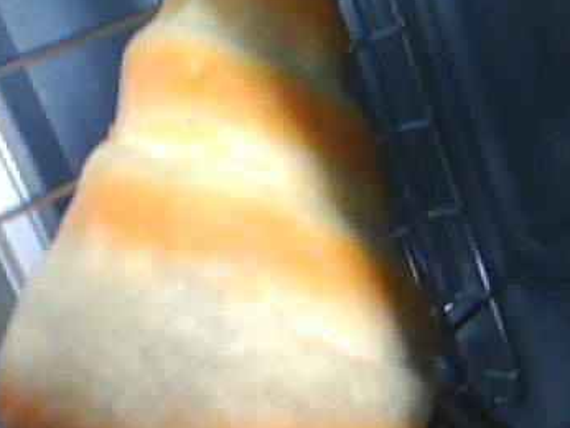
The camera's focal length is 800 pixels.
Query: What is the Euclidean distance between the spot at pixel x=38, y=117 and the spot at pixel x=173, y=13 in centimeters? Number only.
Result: 8.0
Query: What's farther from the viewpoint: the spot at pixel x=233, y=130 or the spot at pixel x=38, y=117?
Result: spot at pixel x=38, y=117
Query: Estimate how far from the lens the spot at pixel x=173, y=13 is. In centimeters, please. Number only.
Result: 13.4
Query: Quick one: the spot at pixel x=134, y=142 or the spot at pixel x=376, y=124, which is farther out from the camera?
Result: spot at pixel x=376, y=124
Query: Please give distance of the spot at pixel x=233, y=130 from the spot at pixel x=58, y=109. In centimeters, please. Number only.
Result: 10.0
